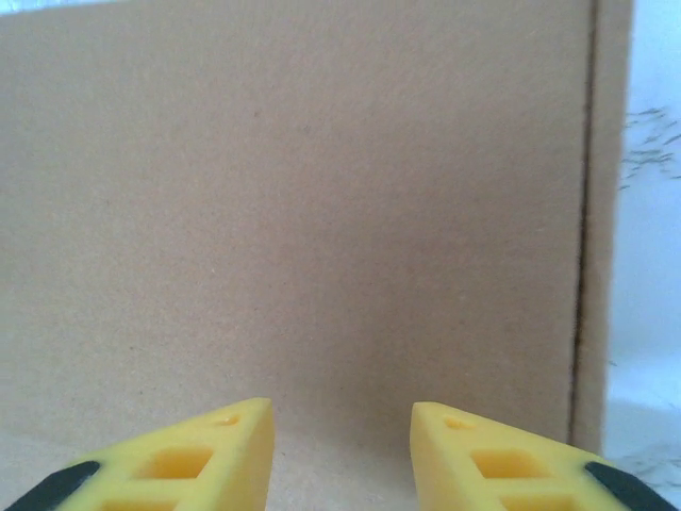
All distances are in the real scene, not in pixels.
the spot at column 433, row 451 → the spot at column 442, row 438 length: 0.004 m
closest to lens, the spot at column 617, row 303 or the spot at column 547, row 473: the spot at column 547, row 473
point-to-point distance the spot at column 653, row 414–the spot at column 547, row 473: 0.109 m
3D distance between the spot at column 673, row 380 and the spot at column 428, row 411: 0.109 m
